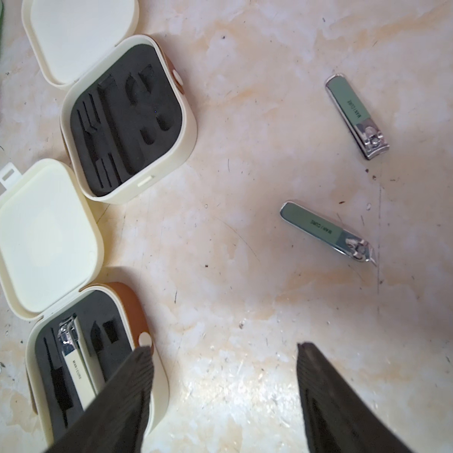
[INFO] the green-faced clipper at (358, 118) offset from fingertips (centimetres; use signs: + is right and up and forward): [+8.5, +7.2, +10.8]
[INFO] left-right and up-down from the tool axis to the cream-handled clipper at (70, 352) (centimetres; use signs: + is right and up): [-11.7, -8.4]
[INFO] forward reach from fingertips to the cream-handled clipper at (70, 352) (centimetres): 7.1
